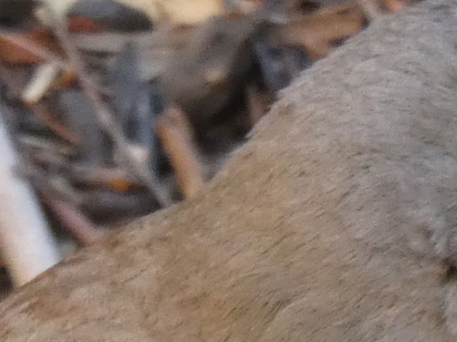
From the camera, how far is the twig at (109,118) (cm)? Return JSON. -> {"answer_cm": 19.9}
